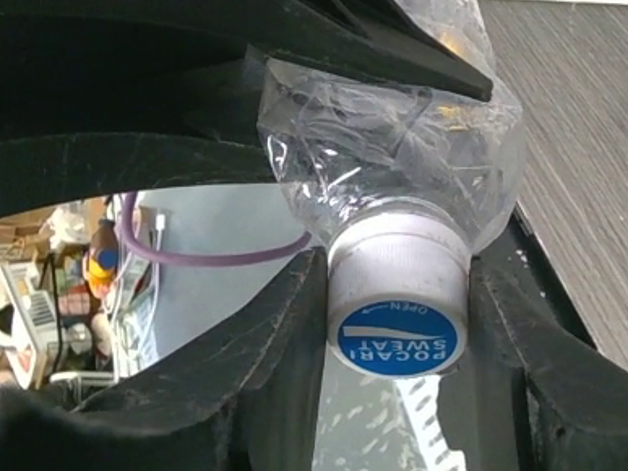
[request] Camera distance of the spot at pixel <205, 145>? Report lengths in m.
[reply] It's roughly 0.179 m from the lens.
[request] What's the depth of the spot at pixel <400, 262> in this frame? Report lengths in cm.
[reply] Roughly 13.7 cm.
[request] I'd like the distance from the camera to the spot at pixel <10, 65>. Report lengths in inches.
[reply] Depth: 6.3 in.
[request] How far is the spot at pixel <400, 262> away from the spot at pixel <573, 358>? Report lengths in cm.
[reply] Straight line: 5.4 cm.
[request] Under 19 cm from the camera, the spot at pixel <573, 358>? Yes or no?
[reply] Yes
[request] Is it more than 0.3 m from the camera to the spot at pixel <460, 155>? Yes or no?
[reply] No
